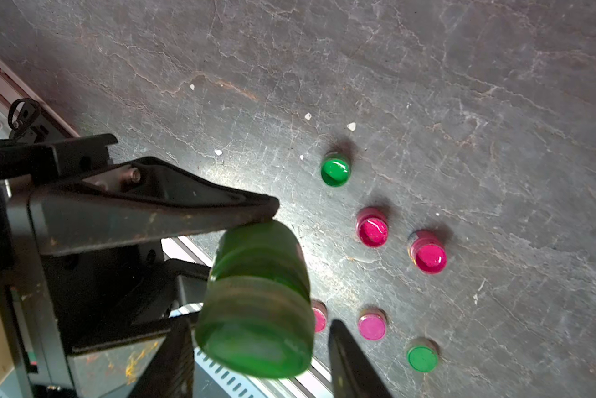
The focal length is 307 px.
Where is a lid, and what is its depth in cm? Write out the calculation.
Location: (256, 324)
Edges: (199, 314), (313, 338)
Apparent size = √((313 − 199)² + (338 − 314)²) = 116 px
Real size ≈ 3.2 cm
Depth = focal length × real size ÷ apparent size = 307 × 3.2 ÷ 116 = 8.5 cm
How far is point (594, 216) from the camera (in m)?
0.30
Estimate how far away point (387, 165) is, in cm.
33.3
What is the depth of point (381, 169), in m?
0.34
